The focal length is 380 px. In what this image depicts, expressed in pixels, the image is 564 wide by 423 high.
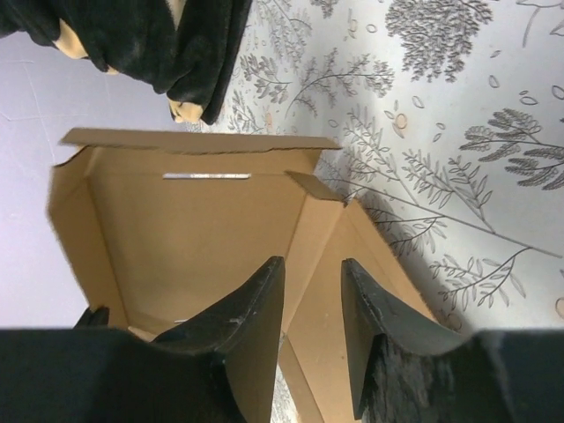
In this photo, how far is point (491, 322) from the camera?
153mm

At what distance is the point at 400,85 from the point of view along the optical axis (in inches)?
7.10

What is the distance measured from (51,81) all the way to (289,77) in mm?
500

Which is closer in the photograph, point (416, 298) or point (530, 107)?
point (530, 107)

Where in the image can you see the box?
[193,229]

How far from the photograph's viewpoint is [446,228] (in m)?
0.168

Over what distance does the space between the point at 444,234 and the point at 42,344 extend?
165mm

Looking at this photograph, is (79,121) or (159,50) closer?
(159,50)

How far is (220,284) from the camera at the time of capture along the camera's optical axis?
31.0 cm

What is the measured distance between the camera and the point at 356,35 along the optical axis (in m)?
0.206

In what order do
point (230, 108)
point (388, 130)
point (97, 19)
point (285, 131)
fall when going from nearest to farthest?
point (388, 130), point (285, 131), point (97, 19), point (230, 108)

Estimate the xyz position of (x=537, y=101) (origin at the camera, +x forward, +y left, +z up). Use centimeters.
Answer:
(12.1, -8.6, 3.7)

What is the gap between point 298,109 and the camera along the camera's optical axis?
28.3cm

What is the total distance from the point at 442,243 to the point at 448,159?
0.128 feet

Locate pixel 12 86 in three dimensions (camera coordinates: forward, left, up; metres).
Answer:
(0.604, 0.401, 0.187)

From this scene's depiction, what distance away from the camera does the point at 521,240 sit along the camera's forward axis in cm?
13.5

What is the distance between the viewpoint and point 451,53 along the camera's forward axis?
0.150m

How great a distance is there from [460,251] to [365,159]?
7.8 centimetres
